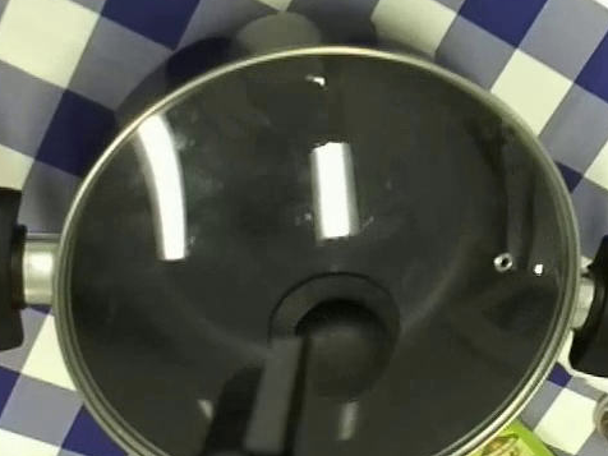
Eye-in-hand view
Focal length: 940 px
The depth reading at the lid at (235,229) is 41.9 centimeters.
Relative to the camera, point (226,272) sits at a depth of 42.7 centimeters.
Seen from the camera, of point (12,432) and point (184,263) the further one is point (12,432).
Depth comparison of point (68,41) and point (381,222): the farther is point (68,41).
